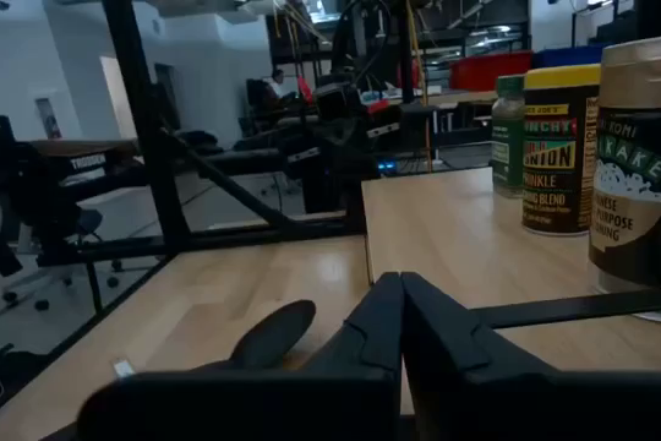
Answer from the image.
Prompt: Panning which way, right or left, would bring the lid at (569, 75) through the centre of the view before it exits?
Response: right

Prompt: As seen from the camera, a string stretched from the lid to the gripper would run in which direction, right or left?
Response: left

